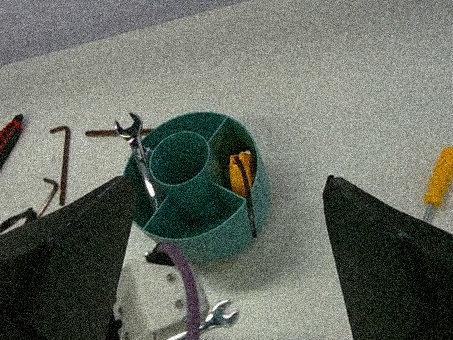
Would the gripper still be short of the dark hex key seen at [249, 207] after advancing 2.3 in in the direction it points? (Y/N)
Y
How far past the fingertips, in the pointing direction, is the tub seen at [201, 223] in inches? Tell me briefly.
Roughly 4.9 in ahead of the tips.
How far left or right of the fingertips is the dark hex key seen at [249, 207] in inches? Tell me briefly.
Just about 0.8 in right.
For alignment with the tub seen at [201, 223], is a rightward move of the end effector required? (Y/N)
N
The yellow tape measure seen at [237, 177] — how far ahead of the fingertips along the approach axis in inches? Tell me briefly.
About 5.5 in, forward only.
